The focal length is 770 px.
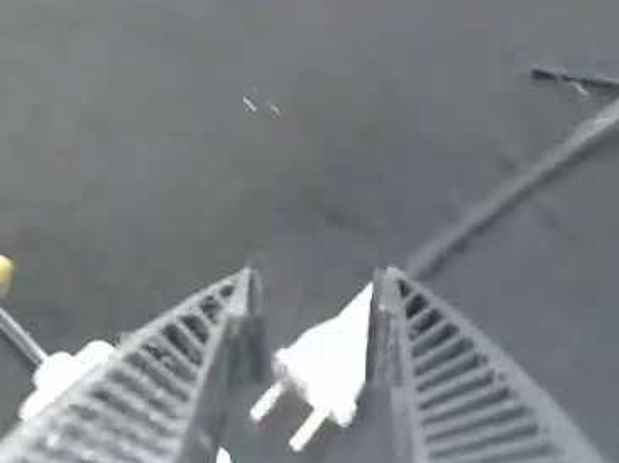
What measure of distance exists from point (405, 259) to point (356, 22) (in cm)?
9.7

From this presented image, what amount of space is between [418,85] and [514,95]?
0.033 meters

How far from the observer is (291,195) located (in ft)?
0.785

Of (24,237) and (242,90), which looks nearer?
(24,237)

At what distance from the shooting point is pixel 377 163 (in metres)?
0.245

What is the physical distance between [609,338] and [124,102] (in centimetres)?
16.8

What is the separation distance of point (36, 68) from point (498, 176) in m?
0.160

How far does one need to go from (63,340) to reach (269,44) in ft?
0.401

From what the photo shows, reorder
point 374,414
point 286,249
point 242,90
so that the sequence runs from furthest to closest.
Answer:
point 242,90 → point 286,249 → point 374,414

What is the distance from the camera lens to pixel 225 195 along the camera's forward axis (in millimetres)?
239

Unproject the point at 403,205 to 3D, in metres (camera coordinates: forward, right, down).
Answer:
(0.238, 0.029, -0.008)

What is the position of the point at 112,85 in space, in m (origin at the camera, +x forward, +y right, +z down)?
(0.259, -0.067, -0.050)

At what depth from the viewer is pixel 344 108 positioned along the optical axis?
0.838 ft

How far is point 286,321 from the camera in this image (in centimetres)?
22.0

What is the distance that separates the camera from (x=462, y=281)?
226 mm

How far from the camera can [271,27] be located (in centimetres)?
27.3

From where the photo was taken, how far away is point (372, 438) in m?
0.205

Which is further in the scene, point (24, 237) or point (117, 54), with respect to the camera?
point (117, 54)

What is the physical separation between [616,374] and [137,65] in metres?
0.180

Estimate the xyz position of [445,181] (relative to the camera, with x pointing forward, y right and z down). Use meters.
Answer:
(0.242, 0.043, -0.016)

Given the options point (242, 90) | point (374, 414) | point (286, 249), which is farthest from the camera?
point (242, 90)

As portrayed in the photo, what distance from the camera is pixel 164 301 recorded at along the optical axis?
0.222 m
